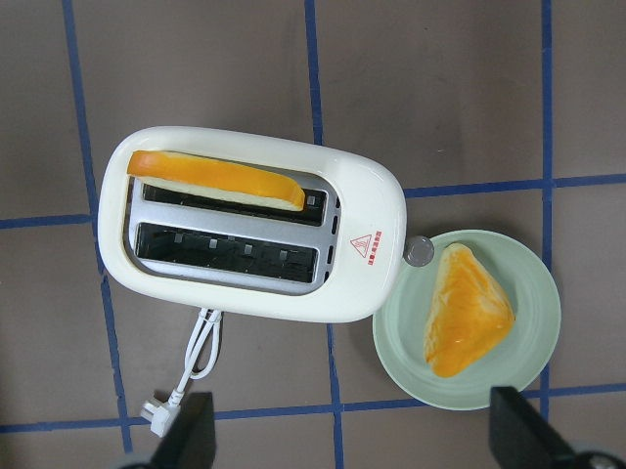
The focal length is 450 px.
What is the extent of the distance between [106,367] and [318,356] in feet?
0.796

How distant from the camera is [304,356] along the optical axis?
511 millimetres

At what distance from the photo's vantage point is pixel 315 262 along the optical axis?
330 millimetres

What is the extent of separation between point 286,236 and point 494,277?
0.278 meters

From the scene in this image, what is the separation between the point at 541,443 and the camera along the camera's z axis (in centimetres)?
11.2

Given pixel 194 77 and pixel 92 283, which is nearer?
pixel 194 77

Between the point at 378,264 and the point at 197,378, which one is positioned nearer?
the point at 378,264

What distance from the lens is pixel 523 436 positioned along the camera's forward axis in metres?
0.122

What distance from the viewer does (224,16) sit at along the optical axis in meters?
0.457

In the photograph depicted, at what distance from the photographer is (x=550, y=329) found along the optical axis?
0.485 meters

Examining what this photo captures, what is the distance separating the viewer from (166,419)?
49.3 centimetres

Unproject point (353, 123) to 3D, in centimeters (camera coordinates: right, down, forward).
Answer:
(3.6, -11.3, 47.3)

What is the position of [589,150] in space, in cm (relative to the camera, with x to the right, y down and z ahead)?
(28.6, -8.5, 47.7)

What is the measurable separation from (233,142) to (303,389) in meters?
0.317

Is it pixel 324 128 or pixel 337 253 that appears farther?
pixel 324 128

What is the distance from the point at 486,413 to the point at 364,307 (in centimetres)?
29.5

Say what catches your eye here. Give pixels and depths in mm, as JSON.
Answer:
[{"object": "small round grey knob", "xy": [419, 251], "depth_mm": 347}]

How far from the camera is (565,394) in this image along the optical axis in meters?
0.518
